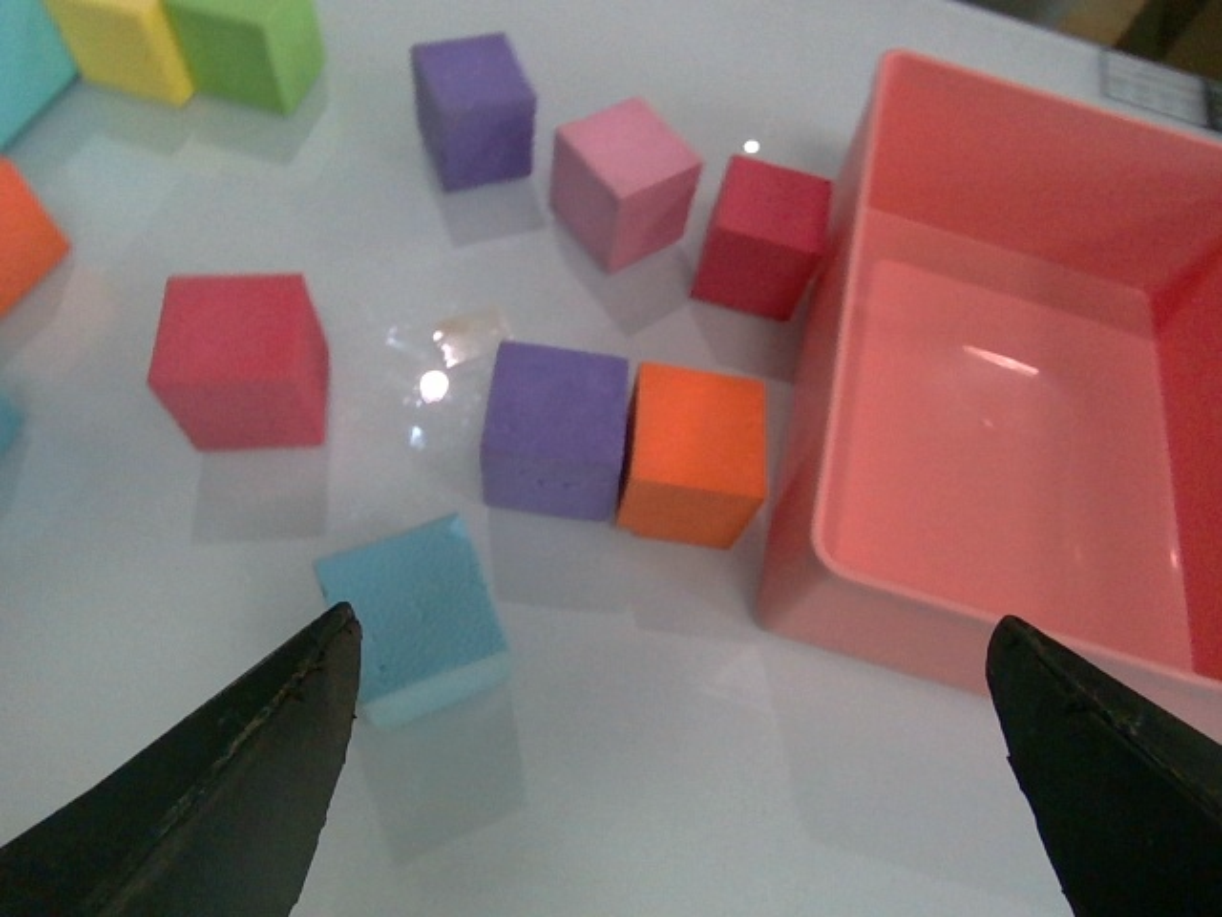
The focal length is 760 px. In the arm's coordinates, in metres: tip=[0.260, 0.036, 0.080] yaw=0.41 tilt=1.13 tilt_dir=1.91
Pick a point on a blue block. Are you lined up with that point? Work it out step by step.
Blue block: pixel (434, 648)
Where the gripper would land if lowered vertically: (533, 867)
Gap right in the image ≈ -0.046 m
Gap up in the image ≈ 0.062 m
Image right, in the arm's axes = (cos(yaw), sin(yaw)) = (cos(0.41), sin(0.41)) = (0.917, 0.399)
Image up, in the arm's axes = (-sin(yaw), cos(yaw)) = (-0.399, 0.917)
Move = gap right * image right + gap up * image up = -0.046 * (0.917, 0.399) + 0.062 * (-0.399, 0.917) = (-0.067, 0.038) m
Target = tip + move = (0.260, 0.036) + (-0.067, 0.038) = (0.193, 0.074) m
Length of the move = sqrt((-0.067)^2 + 0.038^2) = 0.077 m
Lined up (within 0.02 m)? 0.077 >= 0.02, so no
